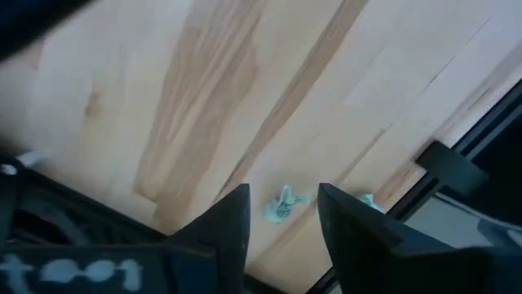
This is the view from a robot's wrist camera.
range to the black frame rail at column 457, row 163 from gripper tips (centimetres): 18.0
